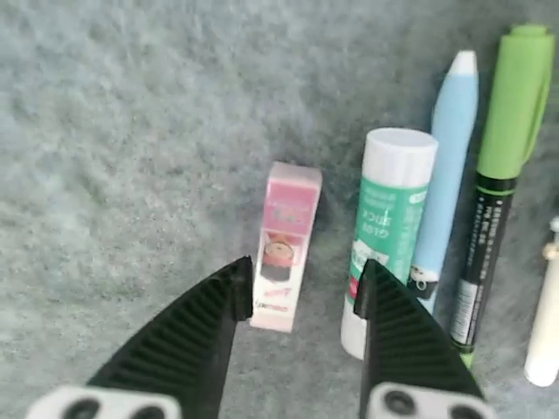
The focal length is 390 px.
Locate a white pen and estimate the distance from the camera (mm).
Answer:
[546, 332], 151 mm

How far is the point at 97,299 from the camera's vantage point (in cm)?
16.1

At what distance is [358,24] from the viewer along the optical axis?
11.3 centimetres

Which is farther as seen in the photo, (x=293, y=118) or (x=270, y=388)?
(x=270, y=388)

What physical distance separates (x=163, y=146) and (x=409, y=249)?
0.288ft

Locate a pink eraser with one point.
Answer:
(284, 244)

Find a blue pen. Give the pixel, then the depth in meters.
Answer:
(441, 175), 0.122 meters

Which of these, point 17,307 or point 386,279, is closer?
point 386,279

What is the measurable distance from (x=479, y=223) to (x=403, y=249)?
0.03 metres

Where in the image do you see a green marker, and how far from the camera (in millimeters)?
[498,148], 116 millimeters

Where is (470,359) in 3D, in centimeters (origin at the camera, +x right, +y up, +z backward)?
(7.4, -6.1, -16.1)

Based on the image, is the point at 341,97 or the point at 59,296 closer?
the point at 341,97

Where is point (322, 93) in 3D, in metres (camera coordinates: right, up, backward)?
(0.011, 0.036, -0.122)

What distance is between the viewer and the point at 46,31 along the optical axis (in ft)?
0.38

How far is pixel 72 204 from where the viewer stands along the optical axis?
0.14m

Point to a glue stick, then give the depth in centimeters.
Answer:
(384,227), 12.1 centimeters

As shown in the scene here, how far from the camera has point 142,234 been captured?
0.15 m

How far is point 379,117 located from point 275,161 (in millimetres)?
36

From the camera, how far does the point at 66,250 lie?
151 millimetres

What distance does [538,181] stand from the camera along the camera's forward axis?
0.433 ft

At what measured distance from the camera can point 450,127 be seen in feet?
0.38
